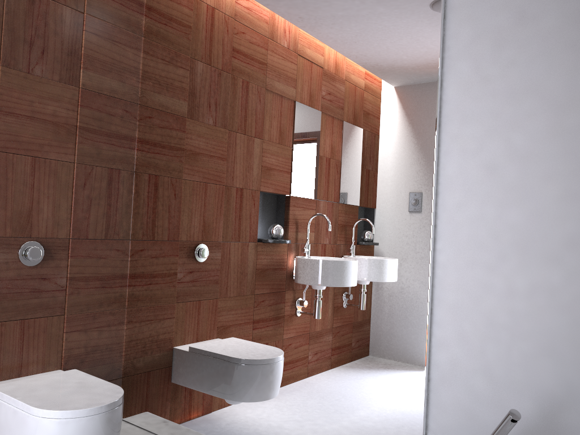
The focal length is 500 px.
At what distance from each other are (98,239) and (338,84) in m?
1.25

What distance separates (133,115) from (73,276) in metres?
0.77

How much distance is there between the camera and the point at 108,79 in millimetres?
2218

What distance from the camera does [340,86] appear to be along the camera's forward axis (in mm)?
1702

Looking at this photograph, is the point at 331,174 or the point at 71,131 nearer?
the point at 331,174

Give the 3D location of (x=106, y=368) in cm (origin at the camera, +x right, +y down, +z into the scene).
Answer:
(-82, 67, 225)

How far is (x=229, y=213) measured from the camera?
197 centimetres

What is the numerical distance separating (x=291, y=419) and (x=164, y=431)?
0.69m

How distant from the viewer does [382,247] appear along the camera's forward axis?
158cm

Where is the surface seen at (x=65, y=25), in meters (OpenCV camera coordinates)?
(-0.92, -0.79, 2.06)

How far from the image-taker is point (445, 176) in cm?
149

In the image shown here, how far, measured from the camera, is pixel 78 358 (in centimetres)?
213

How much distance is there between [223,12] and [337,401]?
1.56m

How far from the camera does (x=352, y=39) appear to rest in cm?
168

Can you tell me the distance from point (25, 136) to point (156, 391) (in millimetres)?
1176

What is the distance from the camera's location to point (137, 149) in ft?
7.67

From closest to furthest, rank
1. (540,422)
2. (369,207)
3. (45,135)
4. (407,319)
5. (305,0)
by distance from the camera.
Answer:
(540,422) < (407,319) < (369,207) < (305,0) < (45,135)

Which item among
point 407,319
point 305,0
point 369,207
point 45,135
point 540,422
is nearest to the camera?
point 540,422

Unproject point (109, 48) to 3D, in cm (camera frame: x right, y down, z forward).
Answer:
(-80, -74, 222)

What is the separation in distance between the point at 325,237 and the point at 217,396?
0.79 metres

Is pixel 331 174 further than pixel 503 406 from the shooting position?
Yes

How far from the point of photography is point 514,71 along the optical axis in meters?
1.39

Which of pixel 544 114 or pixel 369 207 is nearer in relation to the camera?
pixel 544 114
